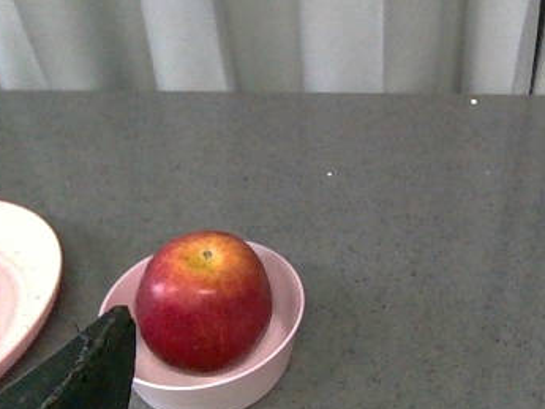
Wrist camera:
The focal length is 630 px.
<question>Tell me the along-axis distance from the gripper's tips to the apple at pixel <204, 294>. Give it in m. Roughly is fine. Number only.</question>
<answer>0.19</answer>
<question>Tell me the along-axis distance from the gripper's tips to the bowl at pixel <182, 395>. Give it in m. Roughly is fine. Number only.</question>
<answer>0.16</answer>
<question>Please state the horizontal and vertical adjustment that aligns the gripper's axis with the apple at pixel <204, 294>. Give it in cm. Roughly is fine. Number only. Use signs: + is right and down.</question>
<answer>[-8, 15]</answer>
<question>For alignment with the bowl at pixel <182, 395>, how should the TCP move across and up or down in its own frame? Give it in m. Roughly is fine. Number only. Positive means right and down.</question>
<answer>[-0.10, 0.20]</answer>
